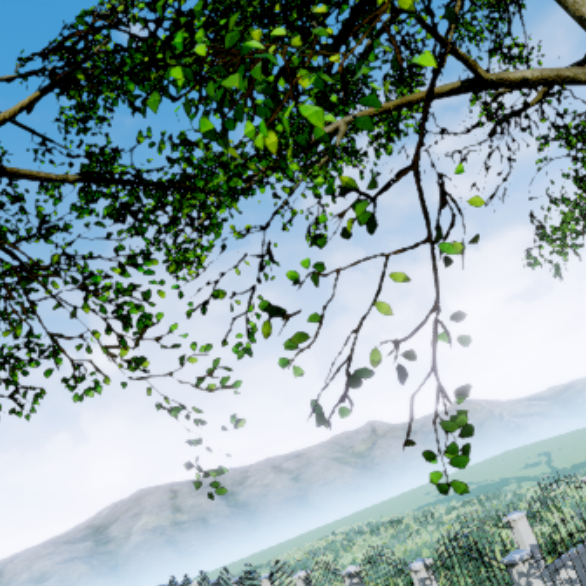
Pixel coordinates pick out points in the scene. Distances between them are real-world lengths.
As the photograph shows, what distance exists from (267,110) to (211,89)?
0.55 meters

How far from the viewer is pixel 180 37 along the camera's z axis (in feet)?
15.8

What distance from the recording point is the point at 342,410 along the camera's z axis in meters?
4.90

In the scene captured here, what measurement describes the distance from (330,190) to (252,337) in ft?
32.0

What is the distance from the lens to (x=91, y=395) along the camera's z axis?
1258cm

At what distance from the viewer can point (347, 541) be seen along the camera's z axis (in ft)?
134

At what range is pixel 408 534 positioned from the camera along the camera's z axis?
3390 centimetres

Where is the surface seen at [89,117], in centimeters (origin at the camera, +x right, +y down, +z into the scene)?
(-802, -714, 2263)

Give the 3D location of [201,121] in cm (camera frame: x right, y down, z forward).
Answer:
(-68, -133, 424)

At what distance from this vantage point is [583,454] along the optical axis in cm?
4662

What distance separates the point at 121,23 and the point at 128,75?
2.90 meters

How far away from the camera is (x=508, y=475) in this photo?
52.4 meters

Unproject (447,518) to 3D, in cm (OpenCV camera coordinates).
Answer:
(947, 1342, 3389)

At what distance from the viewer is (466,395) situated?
5.03m

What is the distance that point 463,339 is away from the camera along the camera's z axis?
5.18 metres

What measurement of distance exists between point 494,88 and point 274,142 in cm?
1610
